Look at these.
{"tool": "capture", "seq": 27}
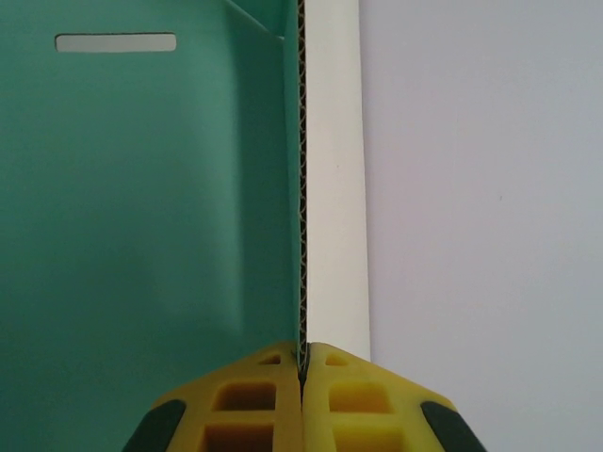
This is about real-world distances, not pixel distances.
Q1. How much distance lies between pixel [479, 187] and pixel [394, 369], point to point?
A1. 12.2in

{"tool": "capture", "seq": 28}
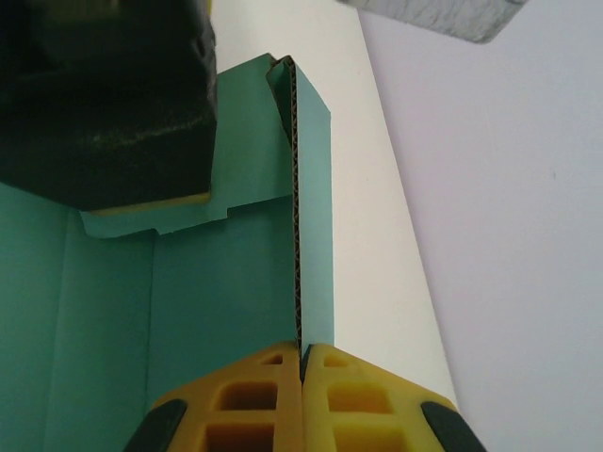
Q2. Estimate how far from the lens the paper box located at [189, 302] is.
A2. 6.3in

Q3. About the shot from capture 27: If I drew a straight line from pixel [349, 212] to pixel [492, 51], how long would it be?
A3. 9.6in

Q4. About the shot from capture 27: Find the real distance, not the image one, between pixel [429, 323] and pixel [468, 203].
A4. 7.3in

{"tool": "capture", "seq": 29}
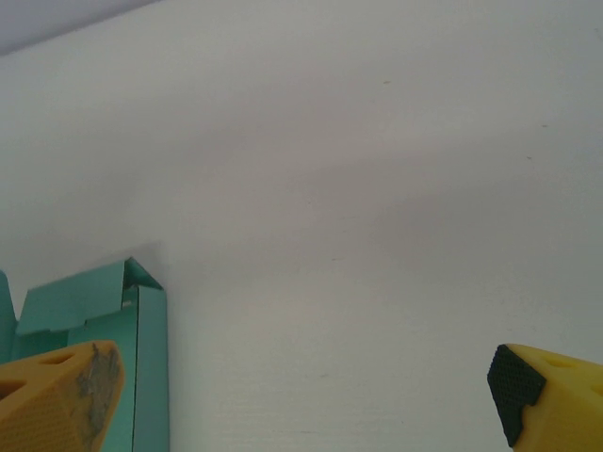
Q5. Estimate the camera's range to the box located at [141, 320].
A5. 10.7in

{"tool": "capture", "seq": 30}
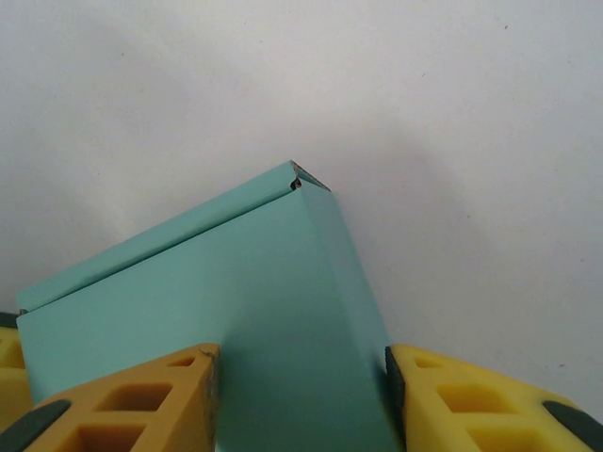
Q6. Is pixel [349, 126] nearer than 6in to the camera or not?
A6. Yes

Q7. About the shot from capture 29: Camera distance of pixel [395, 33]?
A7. 13.1in

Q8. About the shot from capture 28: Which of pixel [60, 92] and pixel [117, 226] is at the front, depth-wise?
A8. Pixel [60, 92]

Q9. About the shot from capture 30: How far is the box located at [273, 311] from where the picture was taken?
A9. 3.5in

